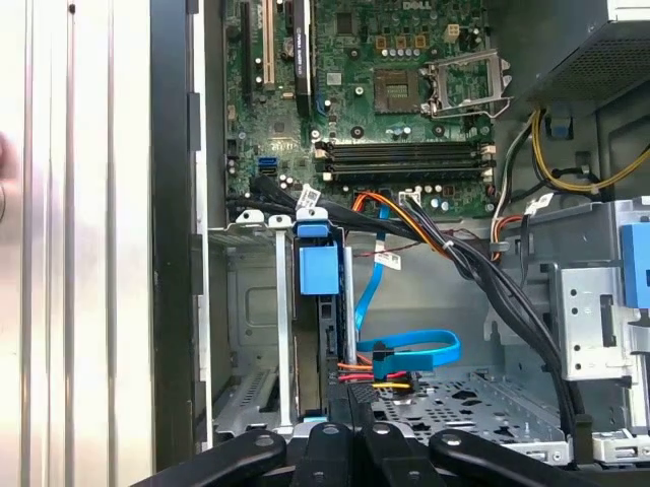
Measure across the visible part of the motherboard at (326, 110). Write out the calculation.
True size ≈ 24.0 cm
Opposite edges: (226, 110), (494, 110)
Size in the image = 494 − 226 = 268 px
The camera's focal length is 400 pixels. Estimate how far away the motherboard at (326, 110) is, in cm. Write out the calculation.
Distance = focal length × true size / size in the image = 400 × 24.0 / 268 = 35.8 cm
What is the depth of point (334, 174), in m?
0.343
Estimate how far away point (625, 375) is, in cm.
21.8
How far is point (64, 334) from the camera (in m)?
0.371
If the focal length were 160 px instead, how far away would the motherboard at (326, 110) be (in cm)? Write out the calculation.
Distance = focal length × true size / size in the image = 160 × 24.0 / 268 = 14.3 cm
